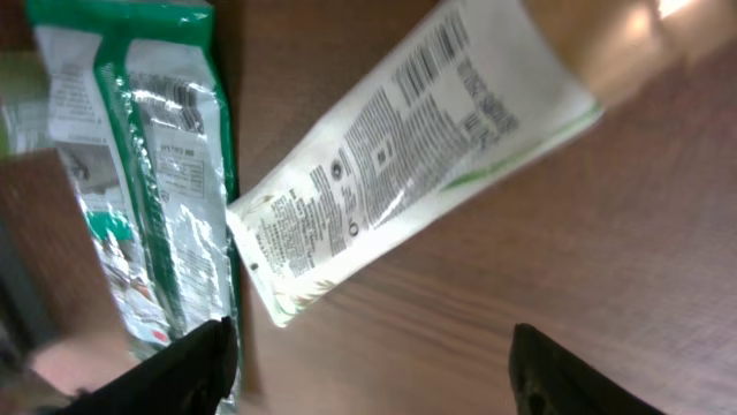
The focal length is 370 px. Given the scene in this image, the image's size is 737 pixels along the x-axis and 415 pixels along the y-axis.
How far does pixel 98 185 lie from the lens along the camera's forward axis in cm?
23.3

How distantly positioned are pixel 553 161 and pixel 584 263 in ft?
0.131

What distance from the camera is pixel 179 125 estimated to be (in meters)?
0.199

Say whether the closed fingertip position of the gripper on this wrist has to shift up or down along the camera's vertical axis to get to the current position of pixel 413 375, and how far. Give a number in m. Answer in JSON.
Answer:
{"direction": "down", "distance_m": 0.055}

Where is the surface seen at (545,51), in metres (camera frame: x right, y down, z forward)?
(0.058, -0.050, 0.120)

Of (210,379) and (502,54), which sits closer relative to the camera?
(210,379)

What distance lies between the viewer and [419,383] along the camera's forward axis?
198mm

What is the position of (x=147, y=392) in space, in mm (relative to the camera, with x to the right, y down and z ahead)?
(-36, 31, 61)

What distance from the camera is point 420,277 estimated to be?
0.175 m

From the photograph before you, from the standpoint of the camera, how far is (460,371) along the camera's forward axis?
182 mm

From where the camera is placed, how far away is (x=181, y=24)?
0.176 meters

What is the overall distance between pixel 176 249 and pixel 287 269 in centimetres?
10.4

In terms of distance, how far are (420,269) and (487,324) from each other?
3.8 centimetres

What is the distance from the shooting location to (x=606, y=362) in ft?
0.474

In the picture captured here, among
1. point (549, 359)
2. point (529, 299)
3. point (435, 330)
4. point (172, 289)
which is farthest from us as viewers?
point (172, 289)

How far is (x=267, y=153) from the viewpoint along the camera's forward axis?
19.6 centimetres

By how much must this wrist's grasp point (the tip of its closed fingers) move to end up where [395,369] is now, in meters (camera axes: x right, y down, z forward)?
(0.017, 0.054, 0.109)

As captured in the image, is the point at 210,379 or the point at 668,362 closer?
the point at 210,379

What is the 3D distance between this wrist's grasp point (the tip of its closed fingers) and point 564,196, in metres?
0.089

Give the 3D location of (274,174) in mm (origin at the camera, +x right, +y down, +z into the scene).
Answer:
(-45, -16, 185)

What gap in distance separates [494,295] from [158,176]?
199 mm

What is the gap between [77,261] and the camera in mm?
379

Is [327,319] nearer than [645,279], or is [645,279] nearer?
[645,279]

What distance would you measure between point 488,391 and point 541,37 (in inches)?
6.05

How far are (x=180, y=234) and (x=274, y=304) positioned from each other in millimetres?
89

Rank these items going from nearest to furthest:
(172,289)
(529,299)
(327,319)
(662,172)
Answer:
(662,172) → (529,299) → (327,319) → (172,289)

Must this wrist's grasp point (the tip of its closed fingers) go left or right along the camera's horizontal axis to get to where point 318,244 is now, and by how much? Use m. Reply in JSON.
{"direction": "left", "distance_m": 0.022}
